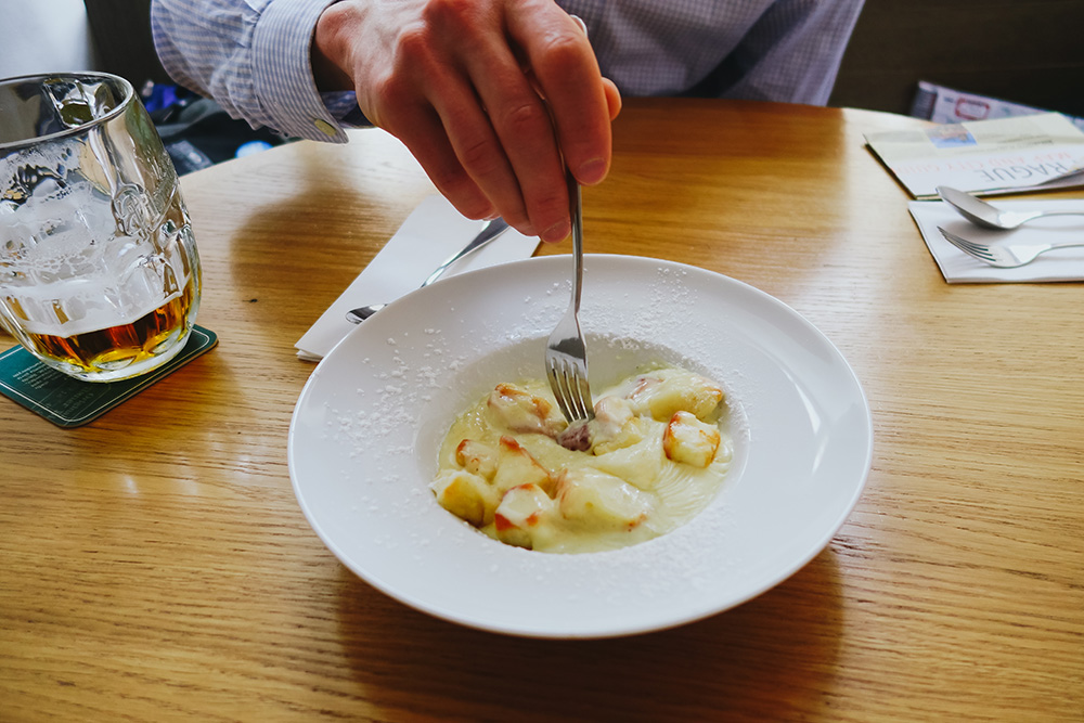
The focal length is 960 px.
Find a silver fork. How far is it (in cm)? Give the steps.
Pixel: (571, 334)
Opposite edges: (569, 423), (571, 173)
Span in pixels = sqrt((571 - 569)^2 + (423 - 173)^2) = 250 px
True span: about 12.0 cm
Distance = focal length * true span / span in pixels = 960 * 12.0 / 250 = 46.1 cm
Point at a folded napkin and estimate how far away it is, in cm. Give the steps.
Pixel: (411, 267)
Opposite edges: (294, 345), (515, 230)
Span in pixels = sqrt((515 - 294)^2 + (345 - 230)^2) = 249 px
True span: about 15.2 cm
Distance = focal length * true span / span in pixels = 960 * 15.2 / 249 = 58.6 cm
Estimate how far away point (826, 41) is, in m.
0.820
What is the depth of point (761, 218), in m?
0.619
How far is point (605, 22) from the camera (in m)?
0.763
